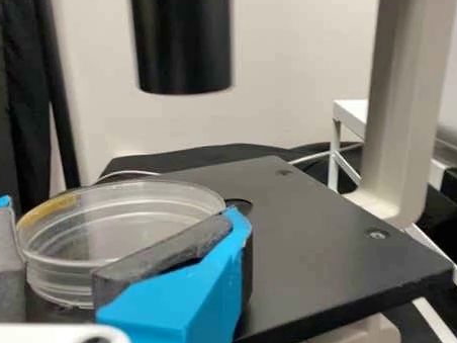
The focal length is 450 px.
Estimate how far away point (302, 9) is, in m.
0.953
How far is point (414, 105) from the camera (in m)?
0.264
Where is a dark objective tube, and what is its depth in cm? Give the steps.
Location: (180, 19)
Edges: (132, 18), (230, 16)
Size in the image = √((230 - 132)² + (18 - 16)²) = 98 px
Actual size ≈ 4.0 cm
Distance from the camera = focal length · actual size / size in the image = 450 · 4.0 / 98 = 18.4 cm
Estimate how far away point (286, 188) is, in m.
0.297
